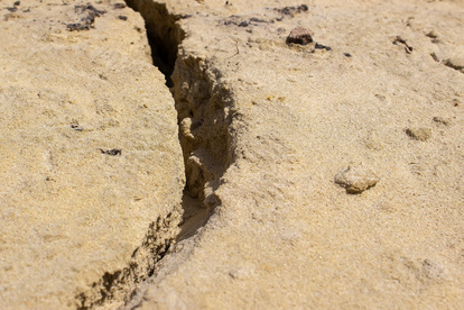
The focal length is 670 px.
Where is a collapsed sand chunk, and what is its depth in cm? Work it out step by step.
Location: (355, 179)
Opposite edges: (334, 179), (378, 180)
Size in the image = sqrt((378 - 334)**2 + (180 - 179)**2) = 44 px
Real size ~ 3.0 cm
Distance = focal length * real size / size in the image = 670 * 3.0 / 44 = 45.7 cm
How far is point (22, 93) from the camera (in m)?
0.530
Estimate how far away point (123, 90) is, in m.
0.545
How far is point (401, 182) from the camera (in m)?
0.468
